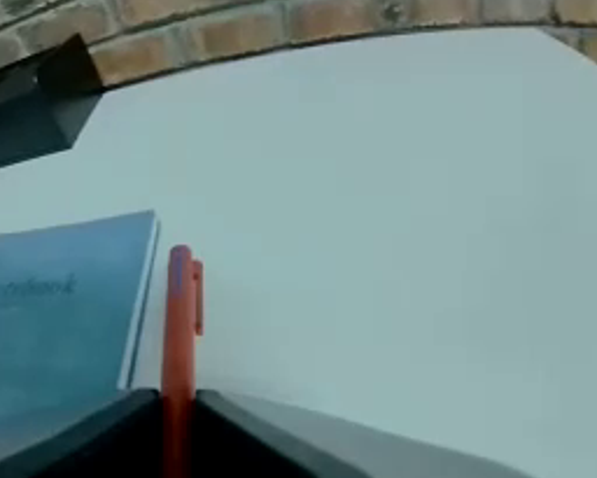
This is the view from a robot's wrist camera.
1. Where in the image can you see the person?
Not in view.
2. Is the surface at (x=267, y=213) more in the foreground than the notebook? (Y/N)
N.
